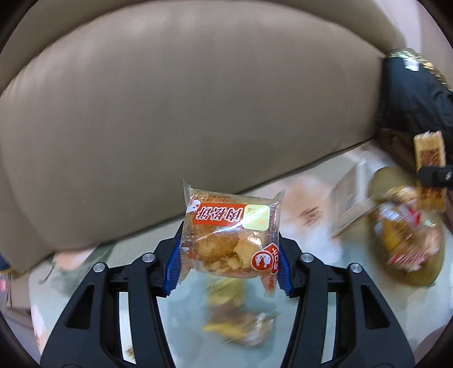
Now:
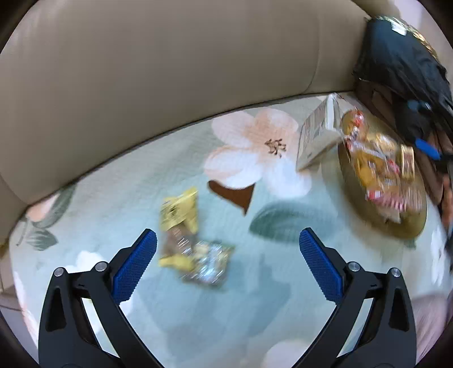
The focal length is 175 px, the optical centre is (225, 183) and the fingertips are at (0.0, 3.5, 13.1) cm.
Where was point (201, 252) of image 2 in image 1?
[246, 322]
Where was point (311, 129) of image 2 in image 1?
[344, 197]
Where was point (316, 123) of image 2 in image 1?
[349, 191]
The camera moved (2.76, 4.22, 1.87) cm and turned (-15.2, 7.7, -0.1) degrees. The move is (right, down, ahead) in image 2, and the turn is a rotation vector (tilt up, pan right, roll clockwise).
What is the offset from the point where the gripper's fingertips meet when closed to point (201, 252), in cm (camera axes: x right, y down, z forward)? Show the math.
In image 1: (246, 322)
Lens distortion: too large to triangulate
Depth by eye ≈ 18.2 cm
Right of the camera ≈ -2.7 cm
Down from the camera ≈ 7.7 cm
Offset = (right, down, depth) − fingertips = (-2.7, 7.7, 18.2) − (0.0, 3.5, 13.1) = (-2.7, 4.2, 5.1) cm
Between the fingers? no
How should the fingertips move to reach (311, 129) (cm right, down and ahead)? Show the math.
In image 1: (344, 197)
Lens distortion: too large to triangulate
Depth by eye ≈ 24.8 cm
Right of the camera ≈ 13.9 cm
Down from the camera ≈ -8.7 cm
Offset = (right, down, depth) − fingertips = (13.9, -8.7, 24.8) − (0.0, 3.5, 13.1) = (13.9, -12.2, 11.7) cm
Between the fingers? no
